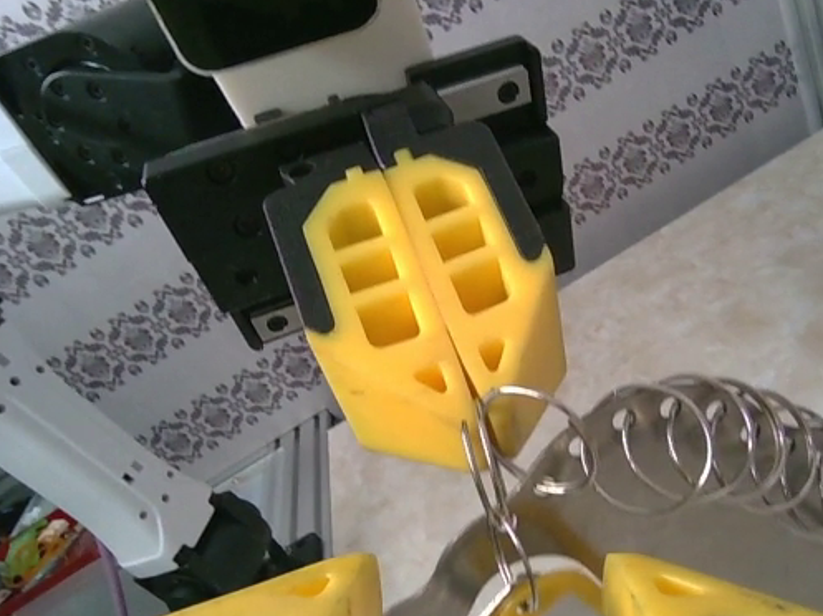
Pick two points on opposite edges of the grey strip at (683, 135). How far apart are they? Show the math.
Real span ~ 6.7 cm
Endpoints: (667, 110), (695, 155)
Span in pixels = sqrt((695 - 667)**2 + (155 - 110)**2) = 53 px
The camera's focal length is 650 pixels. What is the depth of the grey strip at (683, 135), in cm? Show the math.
Depth = focal length * real span / span in pixels = 650 * 6.7 / 53 = 82.2 cm
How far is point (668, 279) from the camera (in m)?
0.685
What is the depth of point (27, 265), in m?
0.673
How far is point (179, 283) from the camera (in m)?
0.717
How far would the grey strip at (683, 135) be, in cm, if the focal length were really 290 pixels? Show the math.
Depth = focal length * real span / span in pixels = 290 * 6.7 / 53 = 36.7 cm
